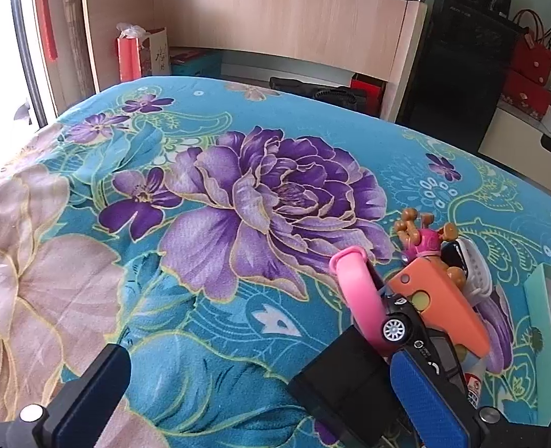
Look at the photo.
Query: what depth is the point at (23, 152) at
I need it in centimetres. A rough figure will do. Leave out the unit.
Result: 26
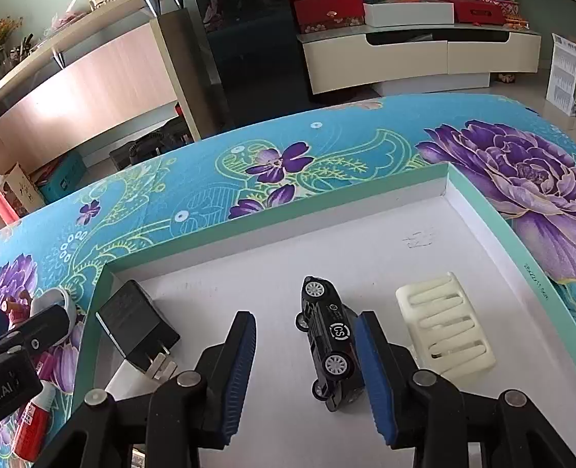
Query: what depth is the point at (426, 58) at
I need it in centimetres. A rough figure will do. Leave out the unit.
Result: 111
